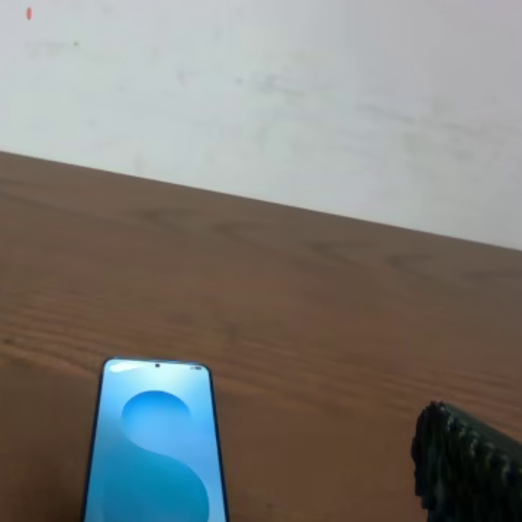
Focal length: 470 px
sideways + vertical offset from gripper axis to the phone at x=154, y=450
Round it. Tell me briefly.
It's 1 in to the left and 6 in down.
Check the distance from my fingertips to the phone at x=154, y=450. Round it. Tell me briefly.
It's 7 in.
